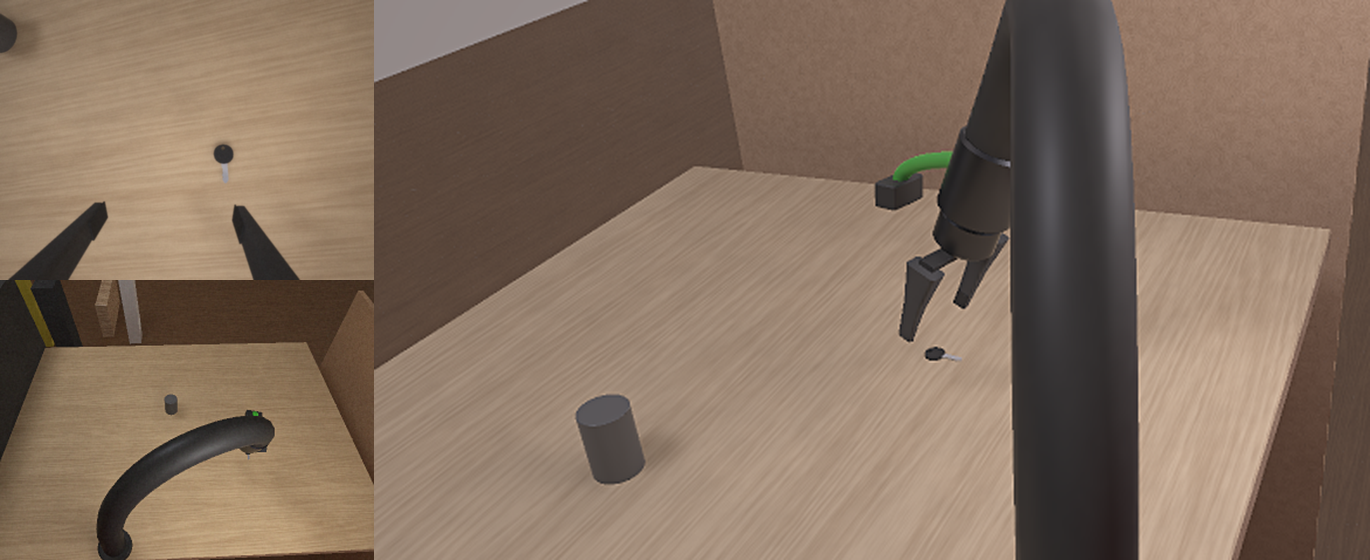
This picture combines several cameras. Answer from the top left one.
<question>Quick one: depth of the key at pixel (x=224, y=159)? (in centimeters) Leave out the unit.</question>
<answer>16.2</answer>
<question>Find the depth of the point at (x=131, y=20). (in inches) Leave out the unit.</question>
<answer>7.2</answer>
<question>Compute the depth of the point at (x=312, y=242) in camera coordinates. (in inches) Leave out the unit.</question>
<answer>6.0</answer>
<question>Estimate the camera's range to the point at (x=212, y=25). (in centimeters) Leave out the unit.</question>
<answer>17.1</answer>
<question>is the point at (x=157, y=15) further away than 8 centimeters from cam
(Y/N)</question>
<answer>Y</answer>
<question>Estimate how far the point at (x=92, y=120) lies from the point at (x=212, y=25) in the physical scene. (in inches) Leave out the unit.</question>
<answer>6.8</answer>
